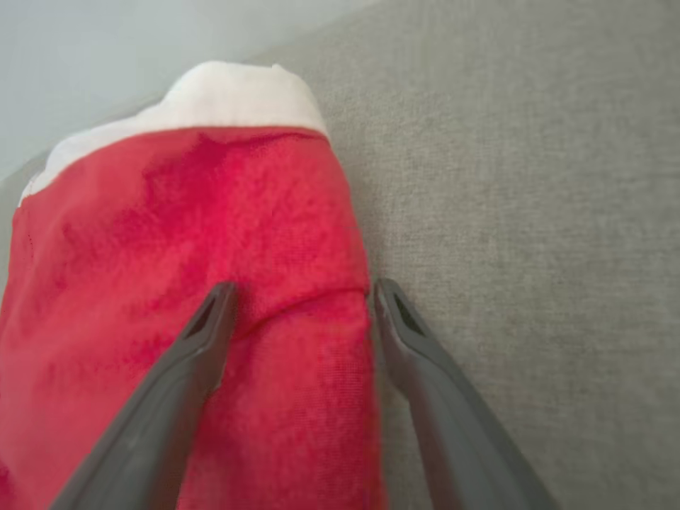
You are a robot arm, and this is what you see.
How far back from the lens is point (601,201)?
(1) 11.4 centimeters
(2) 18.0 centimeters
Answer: 1
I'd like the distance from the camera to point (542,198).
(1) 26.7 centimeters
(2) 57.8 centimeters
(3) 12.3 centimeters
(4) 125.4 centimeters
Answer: 3
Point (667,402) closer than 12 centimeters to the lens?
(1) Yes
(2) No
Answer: 1
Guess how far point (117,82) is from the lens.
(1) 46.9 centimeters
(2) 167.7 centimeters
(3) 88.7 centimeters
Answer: 1
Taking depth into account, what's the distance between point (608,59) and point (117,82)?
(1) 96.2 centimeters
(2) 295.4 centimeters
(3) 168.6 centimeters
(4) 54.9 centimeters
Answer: 4
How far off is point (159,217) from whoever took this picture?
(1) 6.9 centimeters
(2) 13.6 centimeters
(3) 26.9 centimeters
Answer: 2
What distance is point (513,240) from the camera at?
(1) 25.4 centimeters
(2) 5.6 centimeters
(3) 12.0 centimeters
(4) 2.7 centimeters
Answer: 3
